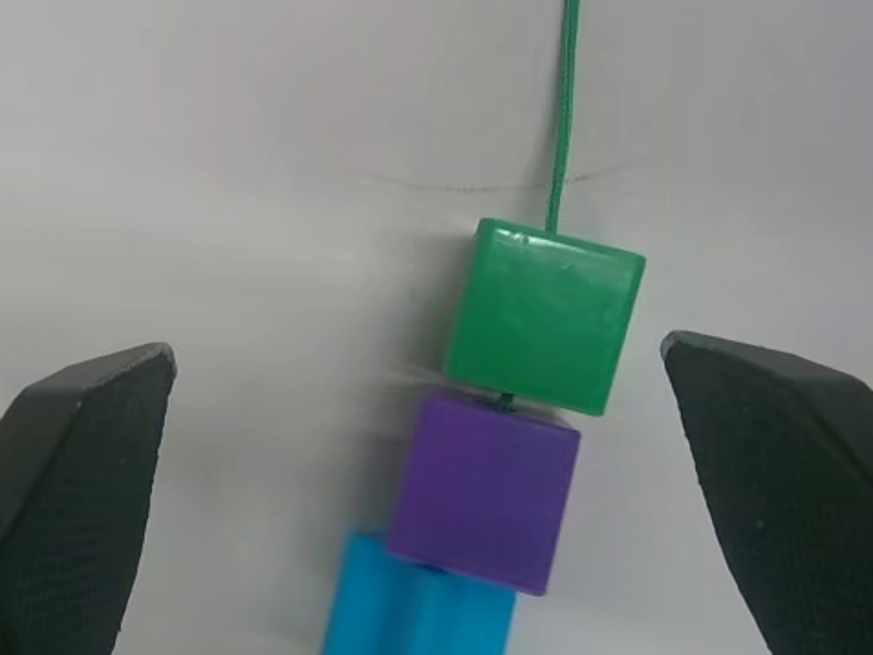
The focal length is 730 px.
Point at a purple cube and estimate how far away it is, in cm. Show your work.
Position in the image: (485, 489)
Opposite edges: (463, 573), (504, 412)
Span in pixels = sqrt((504 - 463)**2 + (573 - 412)**2) = 166 px
Physical span ~ 2.9 cm
Depth = focal length * physical span / span in pixels = 730 * 2.9 / 166 = 12.8 cm
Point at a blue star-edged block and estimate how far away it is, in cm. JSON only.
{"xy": [418, 641], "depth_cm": 13.0}
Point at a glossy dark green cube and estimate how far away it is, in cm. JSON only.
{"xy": [542, 313], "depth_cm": 12.5}
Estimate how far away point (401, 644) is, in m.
0.13
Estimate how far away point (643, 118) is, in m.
0.16
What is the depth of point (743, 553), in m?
0.08
